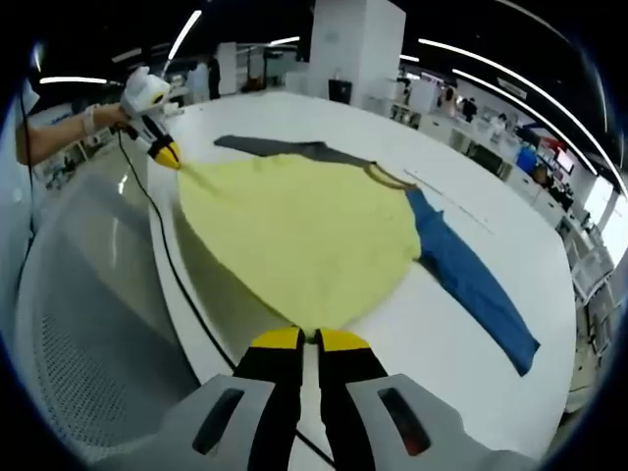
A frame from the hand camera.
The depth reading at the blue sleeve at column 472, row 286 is 24.0 centimeters.
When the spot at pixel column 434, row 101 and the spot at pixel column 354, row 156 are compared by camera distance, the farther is the spot at pixel column 434, row 101.
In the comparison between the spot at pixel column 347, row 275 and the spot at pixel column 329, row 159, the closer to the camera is the spot at pixel column 347, row 275.
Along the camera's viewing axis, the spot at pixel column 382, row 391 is 5.3 centimeters out.
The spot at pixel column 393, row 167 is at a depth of 49.7 centimeters.
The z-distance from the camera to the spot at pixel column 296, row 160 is 43.3 centimeters.
